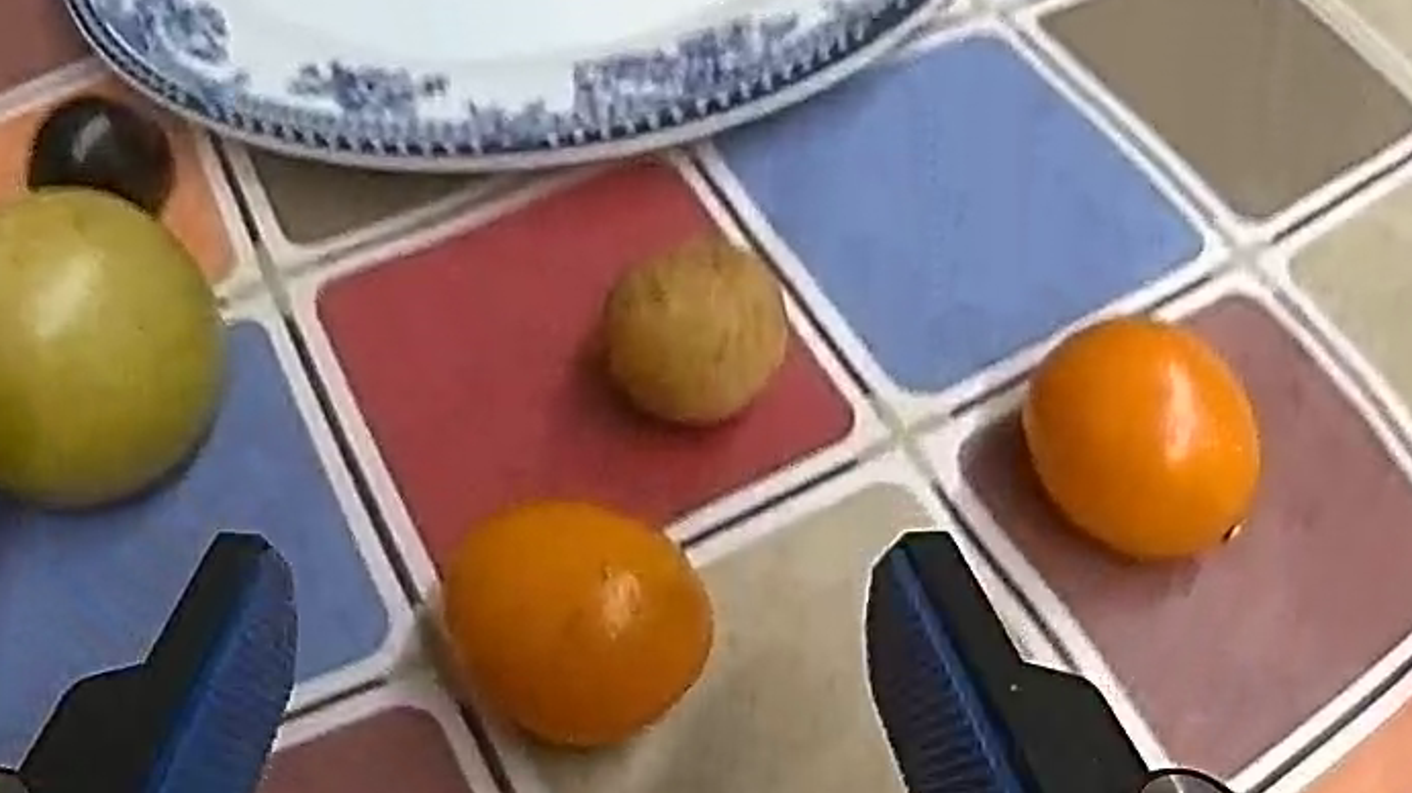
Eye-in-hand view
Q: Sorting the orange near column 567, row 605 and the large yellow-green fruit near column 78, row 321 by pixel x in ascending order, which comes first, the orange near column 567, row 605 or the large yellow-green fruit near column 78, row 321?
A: the large yellow-green fruit
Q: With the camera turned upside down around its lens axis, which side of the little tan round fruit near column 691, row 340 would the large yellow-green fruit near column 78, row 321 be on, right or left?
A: right
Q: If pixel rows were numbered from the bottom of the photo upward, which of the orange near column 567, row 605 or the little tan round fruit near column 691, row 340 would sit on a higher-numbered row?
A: the little tan round fruit
